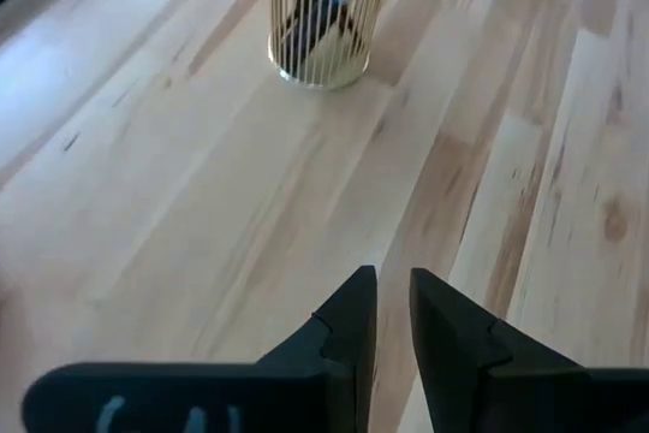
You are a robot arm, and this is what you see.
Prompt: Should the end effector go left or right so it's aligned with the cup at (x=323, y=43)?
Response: left

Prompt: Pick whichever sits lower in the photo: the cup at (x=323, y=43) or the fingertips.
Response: the fingertips

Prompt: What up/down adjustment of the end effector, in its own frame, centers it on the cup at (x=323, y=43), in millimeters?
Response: up: 78mm

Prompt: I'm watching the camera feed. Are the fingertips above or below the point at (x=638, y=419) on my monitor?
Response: above

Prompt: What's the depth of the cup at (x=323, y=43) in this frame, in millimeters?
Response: 263mm

